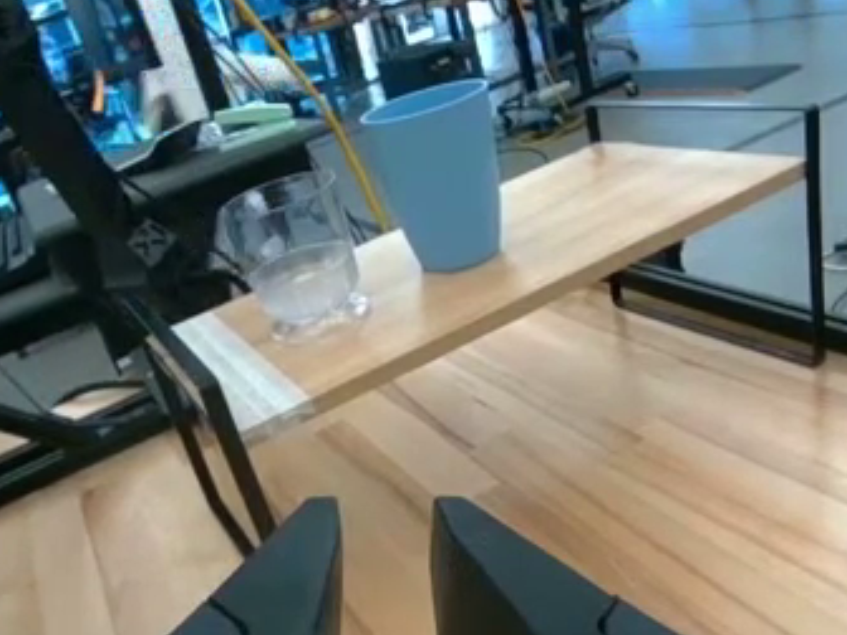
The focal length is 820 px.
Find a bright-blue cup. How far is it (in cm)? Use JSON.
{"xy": [432, 170], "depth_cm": 48.7}
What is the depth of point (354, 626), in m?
0.484
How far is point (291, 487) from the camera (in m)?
0.640
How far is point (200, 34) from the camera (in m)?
1.473
